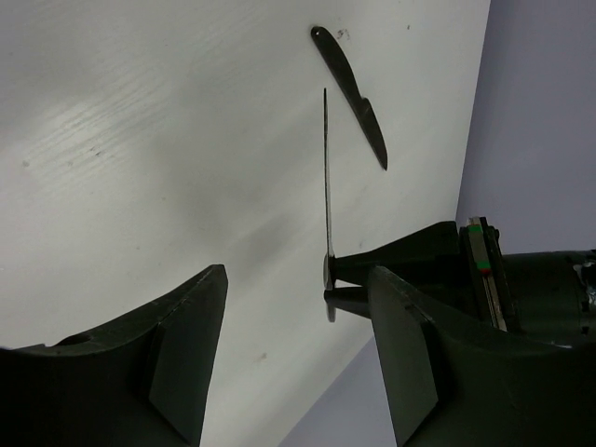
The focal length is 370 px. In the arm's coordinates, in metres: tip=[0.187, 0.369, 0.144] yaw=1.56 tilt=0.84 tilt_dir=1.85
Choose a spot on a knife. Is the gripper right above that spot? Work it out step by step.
Knife: at (326, 42)
Spot straight below the gripper: (136, 166)
Gap right in the picture ≈ 0.170 m
Gap up in the picture ≈ 0.047 m
Picture right, in the arm's axes = (cos(yaw), sin(yaw)) = (cos(1.56), sin(1.56)) = (0.011, 1.000)
Picture up, in the arm's axes = (-sin(yaw), cos(yaw)) = (-1.000, 0.011)
Move = gap right × picture right + gap up × picture up = 0.170 × (0.011, 1.000) + 0.047 × (-1.000, 0.011) = (-0.045, 0.171) m
Goal = tip + move = (0.187, 0.369) + (-0.045, 0.171) = (0.142, 0.540) m
Length of the move = √((-0.045)² + 0.171²) = 0.177 m
Lined up (within 0.02 m)? 0.177 ≥ 0.02, so no
